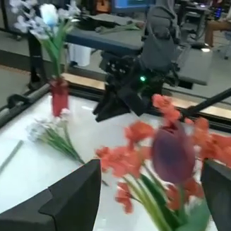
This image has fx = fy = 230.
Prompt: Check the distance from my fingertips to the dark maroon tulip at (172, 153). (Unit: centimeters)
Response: Around 5.9cm, I'd say.

